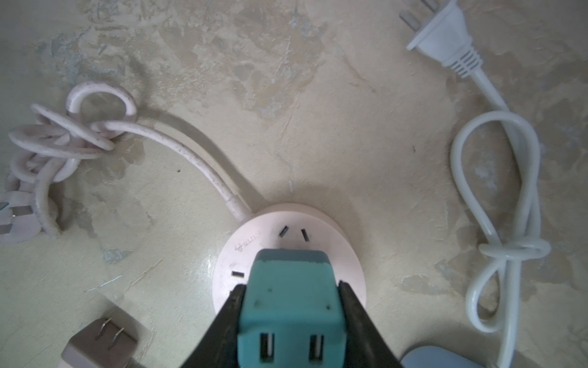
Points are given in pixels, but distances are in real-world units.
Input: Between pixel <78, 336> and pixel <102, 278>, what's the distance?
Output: About 1.5 inches
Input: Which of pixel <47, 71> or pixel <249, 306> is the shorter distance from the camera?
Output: Pixel <249, 306>
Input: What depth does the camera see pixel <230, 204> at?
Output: About 5.7 inches
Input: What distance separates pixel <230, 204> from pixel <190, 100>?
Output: About 3.3 inches
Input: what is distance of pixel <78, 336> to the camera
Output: About 6.2 inches
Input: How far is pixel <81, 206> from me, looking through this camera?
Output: About 6.8 inches
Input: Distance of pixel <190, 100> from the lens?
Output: About 6.3 inches
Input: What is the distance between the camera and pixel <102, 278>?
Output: About 6.9 inches
